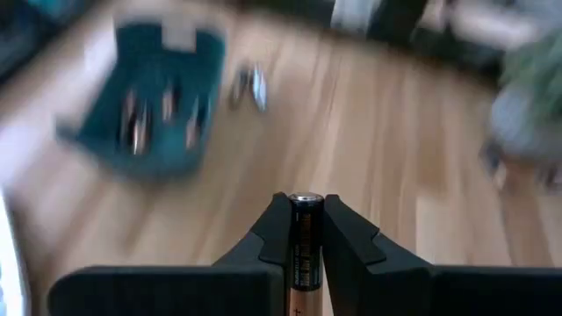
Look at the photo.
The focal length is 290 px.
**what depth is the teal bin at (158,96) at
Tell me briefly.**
Somewhere near 284 millimetres.

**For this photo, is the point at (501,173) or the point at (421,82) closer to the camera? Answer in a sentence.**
I'd say the point at (501,173).

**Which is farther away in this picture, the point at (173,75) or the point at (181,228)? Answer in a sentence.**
The point at (173,75) is further.

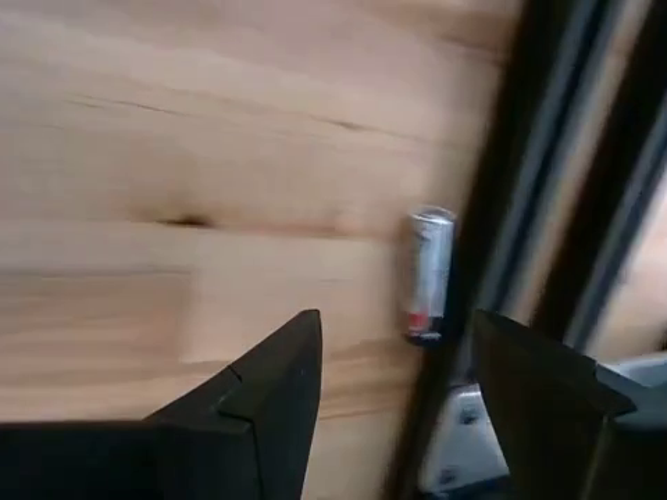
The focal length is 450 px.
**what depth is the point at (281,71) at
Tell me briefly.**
Somewhere near 127 millimetres.

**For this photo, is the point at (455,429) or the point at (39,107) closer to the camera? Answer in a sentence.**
I'd say the point at (39,107).

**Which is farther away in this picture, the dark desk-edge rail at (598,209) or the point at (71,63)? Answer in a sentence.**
The dark desk-edge rail at (598,209) is further.

